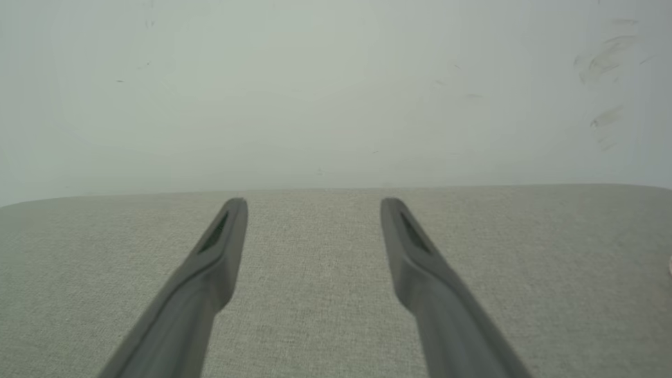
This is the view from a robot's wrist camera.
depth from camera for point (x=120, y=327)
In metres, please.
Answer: Point (x=120, y=327) sits about 0.26 m away.
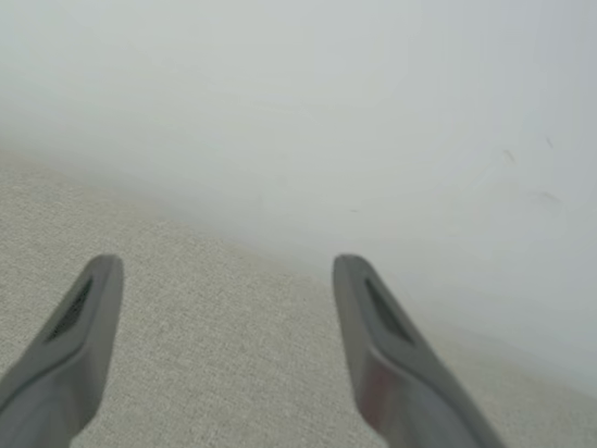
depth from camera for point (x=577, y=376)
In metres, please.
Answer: Point (x=577, y=376) sits about 0.64 m away.
